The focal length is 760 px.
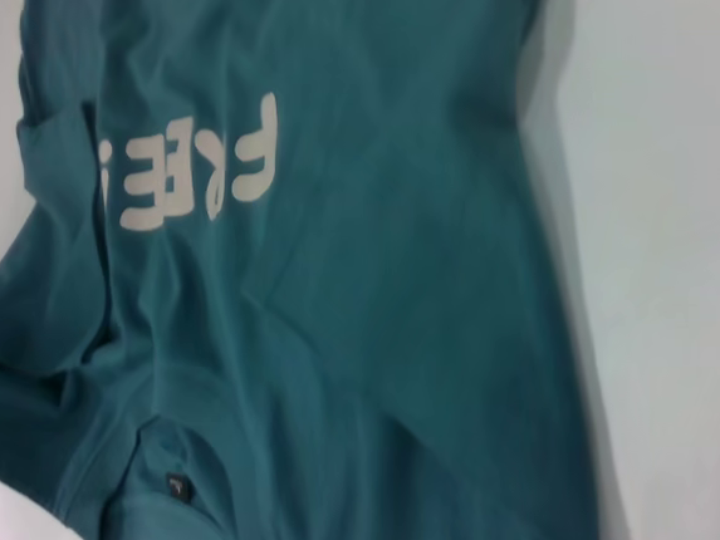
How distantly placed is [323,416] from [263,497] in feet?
0.177

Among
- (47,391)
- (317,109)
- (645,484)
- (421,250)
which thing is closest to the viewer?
(645,484)

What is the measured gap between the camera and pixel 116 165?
1.474 feet

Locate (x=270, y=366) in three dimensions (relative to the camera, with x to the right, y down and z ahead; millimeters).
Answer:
(-39, 42, 333)

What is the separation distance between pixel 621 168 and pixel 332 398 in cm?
14.1

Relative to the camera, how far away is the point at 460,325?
0.840 feet

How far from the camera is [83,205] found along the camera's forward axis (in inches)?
19.27

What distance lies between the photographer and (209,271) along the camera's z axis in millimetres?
375

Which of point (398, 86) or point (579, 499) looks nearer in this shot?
point (579, 499)

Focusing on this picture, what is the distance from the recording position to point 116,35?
0.461 meters

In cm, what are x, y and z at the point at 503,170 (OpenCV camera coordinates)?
(4.7, -3.3, 24.8)

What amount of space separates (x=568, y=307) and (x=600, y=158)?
0.150 ft

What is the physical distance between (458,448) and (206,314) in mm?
171

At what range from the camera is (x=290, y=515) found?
318mm

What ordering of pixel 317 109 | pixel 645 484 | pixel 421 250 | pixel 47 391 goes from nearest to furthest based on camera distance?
pixel 645 484 → pixel 421 250 → pixel 317 109 → pixel 47 391

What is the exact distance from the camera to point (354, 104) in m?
0.302

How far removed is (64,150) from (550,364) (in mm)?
393

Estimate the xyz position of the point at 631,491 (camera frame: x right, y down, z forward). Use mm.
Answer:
(77, 63, 218)

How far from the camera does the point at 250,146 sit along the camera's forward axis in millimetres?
359

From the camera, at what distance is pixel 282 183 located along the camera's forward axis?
336mm

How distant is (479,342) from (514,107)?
0.078 meters

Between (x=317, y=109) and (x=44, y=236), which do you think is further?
(x=44, y=236)

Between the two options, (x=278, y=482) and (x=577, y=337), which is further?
(x=278, y=482)
